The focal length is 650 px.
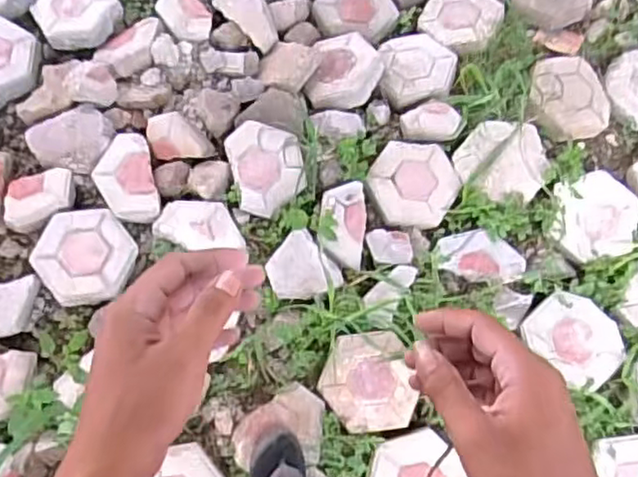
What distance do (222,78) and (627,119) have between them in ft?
3.133

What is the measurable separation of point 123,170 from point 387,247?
60.9 cm

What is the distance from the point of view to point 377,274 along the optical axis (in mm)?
1417

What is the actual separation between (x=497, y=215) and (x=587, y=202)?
0.675ft

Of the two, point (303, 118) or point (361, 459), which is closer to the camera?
point (361, 459)

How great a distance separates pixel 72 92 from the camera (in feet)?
4.925

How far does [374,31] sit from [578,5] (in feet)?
1.710

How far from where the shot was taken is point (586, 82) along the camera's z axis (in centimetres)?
151.7

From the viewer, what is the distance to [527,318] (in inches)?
55.30

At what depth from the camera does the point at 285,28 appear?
165.4 centimetres

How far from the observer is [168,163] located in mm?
1486

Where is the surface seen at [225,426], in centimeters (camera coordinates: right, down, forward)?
(-19.3, 38.9, 134.7)

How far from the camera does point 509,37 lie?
1590 mm

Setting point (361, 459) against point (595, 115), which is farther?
point (595, 115)

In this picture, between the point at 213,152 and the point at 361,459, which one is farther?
the point at 213,152

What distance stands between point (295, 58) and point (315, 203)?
15.06 inches

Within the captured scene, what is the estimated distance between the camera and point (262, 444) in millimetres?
1295

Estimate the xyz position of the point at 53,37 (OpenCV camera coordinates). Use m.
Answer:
(-0.649, -0.491, 1.597)

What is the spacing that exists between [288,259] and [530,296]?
52.9 cm

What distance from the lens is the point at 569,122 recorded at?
1.490 m

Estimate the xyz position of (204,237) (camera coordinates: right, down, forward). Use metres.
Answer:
(-0.251, -0.003, 1.440)
